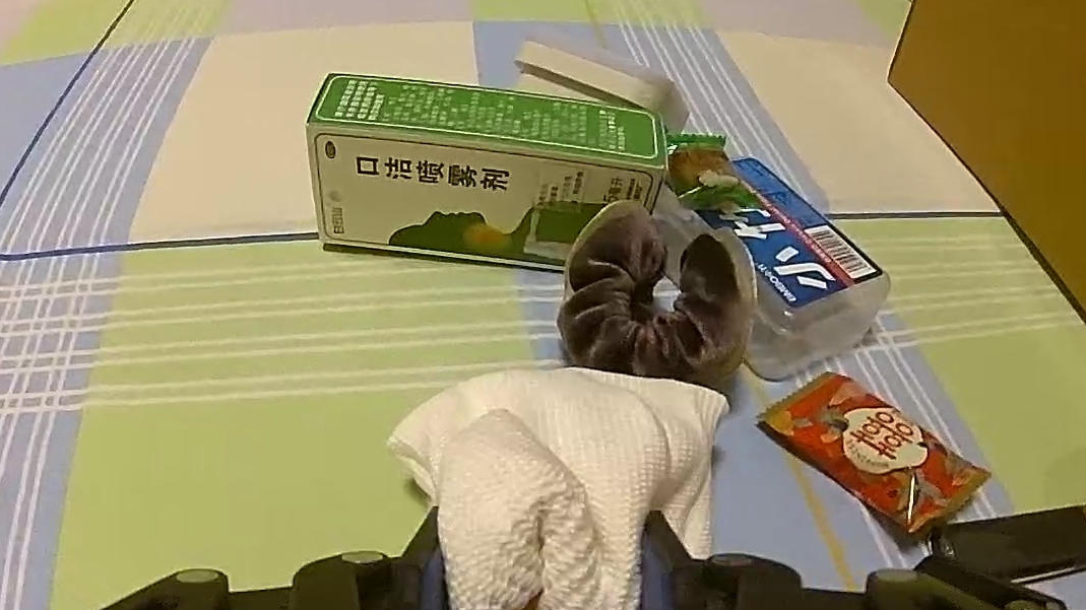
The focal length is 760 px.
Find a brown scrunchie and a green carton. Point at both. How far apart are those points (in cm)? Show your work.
Brown scrunchie: pixel (612, 328), depth ≈ 21.9 cm
Green carton: pixel (465, 173), depth ≈ 23.7 cm
Offset in the image plane ≈ 6.7 cm
Depth offset = 23.7 - 21.9 = 1.8 cm
Distance = sqrt(offset in the image plane^2 + depth offset^2) = sqrt(6.7^2 + 1.8^2) = 6.9 cm
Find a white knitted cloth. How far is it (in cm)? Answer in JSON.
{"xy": [545, 470], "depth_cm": 13.7}
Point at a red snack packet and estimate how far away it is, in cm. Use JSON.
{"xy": [843, 428], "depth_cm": 21.8}
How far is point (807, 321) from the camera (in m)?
0.231
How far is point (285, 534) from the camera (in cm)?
18.8
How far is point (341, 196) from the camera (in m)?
0.245
